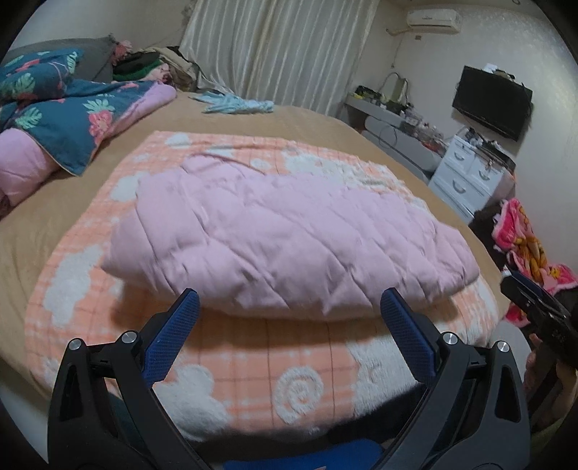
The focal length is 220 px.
Prompt: Is the spot at x=404, y=380 further away from the camera than the spot at x=139, y=271?
Response: Yes.

Prompt: i need the depth for the spot at x=436, y=257
A rough figure will do. Answer in a sentence.
Response: That's 33cm.

Prompt: What's the depth to the spot at x=434, y=70? A rough figure will do. Answer in a sentence.
Response: It's roughly 161cm from the lens.

Prompt: In three-dimensional space, how far apart are the spot at x=220, y=194 and the spot at x=139, y=271? A rough figure will do. Tell me briefly.
Response: roughly 15cm

Prompt: The spot at x=220, y=194 is how far from the camera? A rough figure will do. Answer in a sentence.
Response: I'd estimate 29cm.

Prompt: Depth of the spot at x=125, y=362 from the viewer? A rough figure will do. Answer in a sentence.
Response: The spot at x=125, y=362 sits about 5cm away.

Prompt: What's the camera's distance to the spot at x=263, y=65? A rough figure will do. Answer in a sentence.
Response: It's roughly 219cm from the lens.

